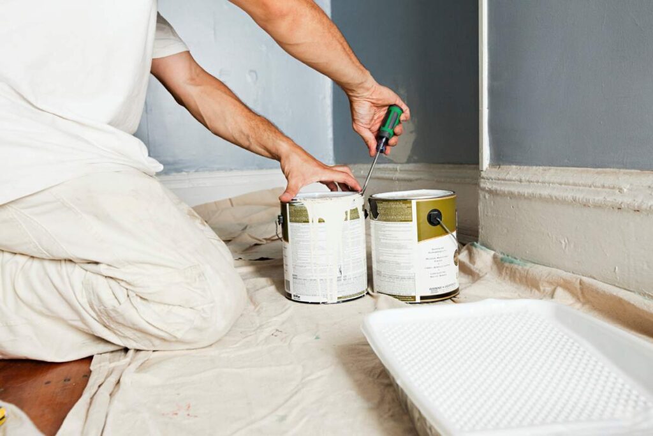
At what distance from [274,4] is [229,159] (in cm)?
135

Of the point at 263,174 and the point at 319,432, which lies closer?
the point at 319,432

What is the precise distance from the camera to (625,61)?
0.90m

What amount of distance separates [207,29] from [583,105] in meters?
1.57

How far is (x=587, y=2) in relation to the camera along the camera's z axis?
3.16 ft

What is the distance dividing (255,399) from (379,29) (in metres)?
1.51

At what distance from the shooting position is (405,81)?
1744 mm

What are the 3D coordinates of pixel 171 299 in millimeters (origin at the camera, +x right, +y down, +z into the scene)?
(-254, 132, 858)

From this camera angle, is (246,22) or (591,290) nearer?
(591,290)

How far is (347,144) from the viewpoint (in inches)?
86.9

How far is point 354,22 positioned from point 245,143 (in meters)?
1.05

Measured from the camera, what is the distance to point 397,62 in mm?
1779

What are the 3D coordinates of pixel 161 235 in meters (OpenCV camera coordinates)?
(-0.27, 0.03, 0.87)

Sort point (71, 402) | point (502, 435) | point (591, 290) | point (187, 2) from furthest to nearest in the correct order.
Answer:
point (187, 2) → point (591, 290) → point (71, 402) → point (502, 435)

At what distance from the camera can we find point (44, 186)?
2.61 ft

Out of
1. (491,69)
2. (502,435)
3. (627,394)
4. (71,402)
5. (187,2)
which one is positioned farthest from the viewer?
(187,2)

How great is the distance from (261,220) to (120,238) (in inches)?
43.7

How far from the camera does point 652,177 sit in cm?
88

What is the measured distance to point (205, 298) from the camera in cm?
88

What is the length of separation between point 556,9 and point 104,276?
964mm

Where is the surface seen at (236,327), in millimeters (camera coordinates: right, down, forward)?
(-165, 202, 966)

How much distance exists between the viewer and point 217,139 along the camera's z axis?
217 cm

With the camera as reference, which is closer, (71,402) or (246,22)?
(71,402)
